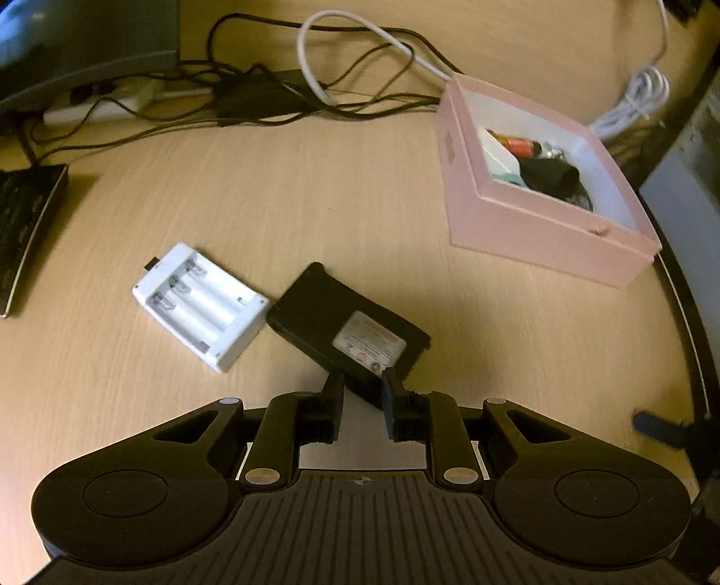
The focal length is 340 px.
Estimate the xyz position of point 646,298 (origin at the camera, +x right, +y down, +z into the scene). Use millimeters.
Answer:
(320, 0, 274)

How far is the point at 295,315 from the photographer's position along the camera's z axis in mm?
188

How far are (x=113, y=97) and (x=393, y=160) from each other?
34.4 centimetres

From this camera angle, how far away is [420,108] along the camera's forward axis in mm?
360

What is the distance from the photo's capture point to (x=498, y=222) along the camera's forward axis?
0.725ft

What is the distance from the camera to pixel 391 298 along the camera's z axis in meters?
0.219

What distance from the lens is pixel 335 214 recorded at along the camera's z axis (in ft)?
0.814

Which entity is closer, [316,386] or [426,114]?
[316,386]

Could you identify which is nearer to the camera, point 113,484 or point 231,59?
point 113,484

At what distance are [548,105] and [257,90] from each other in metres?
0.354

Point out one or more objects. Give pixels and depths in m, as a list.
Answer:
- flat black battery pack (347, 326): 0.190 m
- white ribbed plastic battery holder (200, 306): 0.183 m
- wood-grain bench (315, 198): 0.254 m

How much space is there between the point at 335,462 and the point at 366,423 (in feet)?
0.092

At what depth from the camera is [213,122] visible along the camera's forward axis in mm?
291

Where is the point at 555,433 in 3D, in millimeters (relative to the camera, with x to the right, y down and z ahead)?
(50, 34, 70)

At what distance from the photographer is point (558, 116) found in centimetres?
30.6

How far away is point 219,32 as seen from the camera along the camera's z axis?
27.0cm

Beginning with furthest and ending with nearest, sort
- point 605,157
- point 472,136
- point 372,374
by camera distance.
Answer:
point 605,157 > point 472,136 > point 372,374

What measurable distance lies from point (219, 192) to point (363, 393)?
18.9 cm
